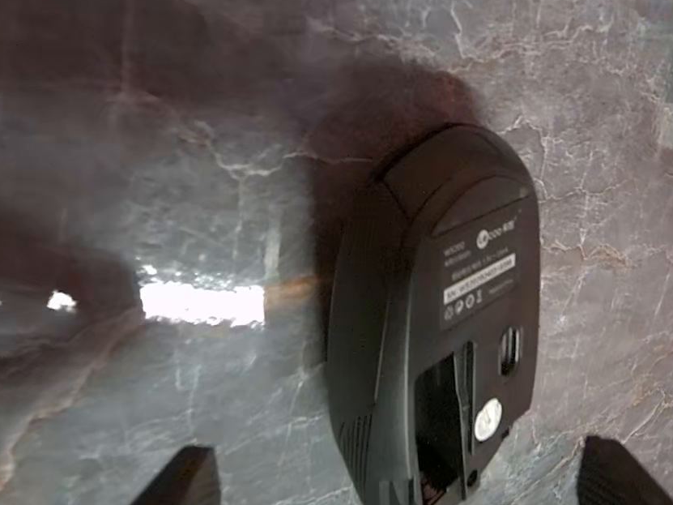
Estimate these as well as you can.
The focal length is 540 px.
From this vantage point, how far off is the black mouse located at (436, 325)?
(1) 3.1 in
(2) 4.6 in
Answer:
2
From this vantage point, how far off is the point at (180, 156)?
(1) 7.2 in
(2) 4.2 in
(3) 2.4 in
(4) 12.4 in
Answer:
2
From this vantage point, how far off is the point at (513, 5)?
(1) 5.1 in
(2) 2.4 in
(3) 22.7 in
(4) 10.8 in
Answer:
1
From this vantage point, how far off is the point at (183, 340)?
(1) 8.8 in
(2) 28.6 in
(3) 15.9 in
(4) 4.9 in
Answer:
4
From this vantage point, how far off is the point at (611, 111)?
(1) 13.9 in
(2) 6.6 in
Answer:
2
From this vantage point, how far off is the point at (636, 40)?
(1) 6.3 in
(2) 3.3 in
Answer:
1
